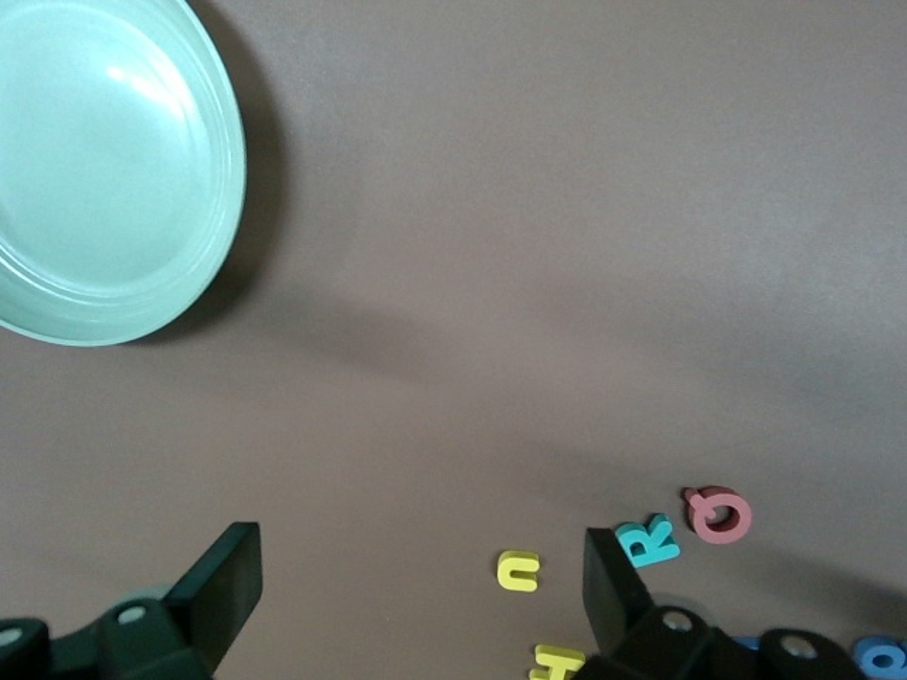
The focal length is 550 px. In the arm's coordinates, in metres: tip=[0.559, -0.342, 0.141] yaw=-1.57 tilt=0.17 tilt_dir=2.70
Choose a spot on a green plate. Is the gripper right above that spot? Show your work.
Green plate: pixel (99, 169)
Going straight down, the gripper lands at: (459, 392)
Error right in the image ≈ -0.186 m
Error up in the image ≈ 0.125 m
Image right, in the arm's axes = (cos(yaw), sin(yaw)) = (cos(-1.57), sin(-1.57)) = (0.001, -1.000)
Image up, in the arm's axes = (-sin(yaw), cos(yaw)) = (1.000, 0.001)
Move = error right × image right + error up × image up = -0.186 × (0.001, -1.000) + 0.125 × (1.000, 0.001) = (0.125, 0.186) m
Target = tip + move = (0.559, -0.342) + (0.125, 0.186) = (0.684, -0.156) m
Length of the move = √(0.125² + 0.186²) = 0.224 m
Lined up (within 0.02 m)? 0.224 ≥ 0.02, so no
